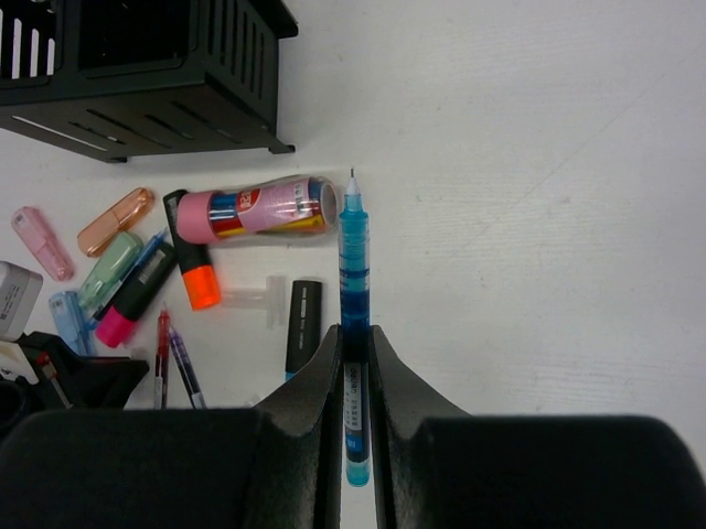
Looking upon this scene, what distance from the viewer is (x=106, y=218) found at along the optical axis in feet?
1.28

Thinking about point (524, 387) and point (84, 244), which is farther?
point (84, 244)

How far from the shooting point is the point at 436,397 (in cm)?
8.5

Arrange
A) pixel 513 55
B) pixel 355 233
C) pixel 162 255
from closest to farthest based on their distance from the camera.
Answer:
pixel 355 233 < pixel 513 55 < pixel 162 255

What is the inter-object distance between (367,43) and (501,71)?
109 mm

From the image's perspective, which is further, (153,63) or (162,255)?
(162,255)

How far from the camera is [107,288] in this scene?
0.39m

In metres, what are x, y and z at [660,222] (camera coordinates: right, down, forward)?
(0.206, -0.034, 0.296)

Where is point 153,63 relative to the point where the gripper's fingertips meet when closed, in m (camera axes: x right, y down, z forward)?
(-0.115, -0.135, 0.091)

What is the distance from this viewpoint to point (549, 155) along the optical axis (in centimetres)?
31.4

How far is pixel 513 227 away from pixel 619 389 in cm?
13.5

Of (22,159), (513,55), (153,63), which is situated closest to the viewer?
(153,63)

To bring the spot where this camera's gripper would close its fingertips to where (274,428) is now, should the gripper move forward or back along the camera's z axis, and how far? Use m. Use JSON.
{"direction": "back", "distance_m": 0.110}

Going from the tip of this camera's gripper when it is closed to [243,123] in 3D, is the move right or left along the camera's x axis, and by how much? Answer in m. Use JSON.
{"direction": "left", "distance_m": 0.079}

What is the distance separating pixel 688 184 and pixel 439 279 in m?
0.18

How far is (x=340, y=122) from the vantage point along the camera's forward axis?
35.3 centimetres

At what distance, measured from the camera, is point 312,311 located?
34.0cm

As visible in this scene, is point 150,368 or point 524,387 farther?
point 150,368

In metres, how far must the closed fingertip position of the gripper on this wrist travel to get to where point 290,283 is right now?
0.22

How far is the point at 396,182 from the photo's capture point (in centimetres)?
34.0

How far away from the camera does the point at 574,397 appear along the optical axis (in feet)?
1.00

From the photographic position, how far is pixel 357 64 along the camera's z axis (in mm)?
351

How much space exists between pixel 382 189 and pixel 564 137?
0.14 metres

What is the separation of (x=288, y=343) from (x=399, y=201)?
5.61 inches

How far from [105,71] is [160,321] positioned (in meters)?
0.21

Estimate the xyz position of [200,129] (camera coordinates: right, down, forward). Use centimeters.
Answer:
(-11.4, -10.0, 30.4)

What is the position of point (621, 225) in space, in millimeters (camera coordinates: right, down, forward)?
(182, -32, 302)
